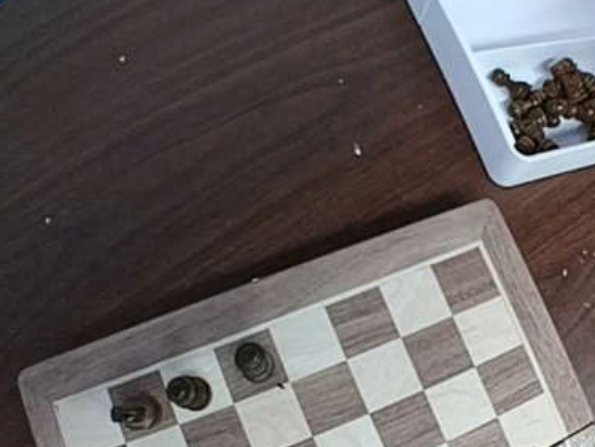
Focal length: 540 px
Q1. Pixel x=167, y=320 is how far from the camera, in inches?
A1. 11

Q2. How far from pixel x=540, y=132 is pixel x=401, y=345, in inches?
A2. 7

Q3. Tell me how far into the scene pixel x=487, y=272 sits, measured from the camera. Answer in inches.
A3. 11

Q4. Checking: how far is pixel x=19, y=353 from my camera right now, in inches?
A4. 11

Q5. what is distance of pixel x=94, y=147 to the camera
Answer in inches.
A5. 13

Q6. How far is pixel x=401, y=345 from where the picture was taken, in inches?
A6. 10

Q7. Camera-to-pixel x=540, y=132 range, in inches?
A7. 12

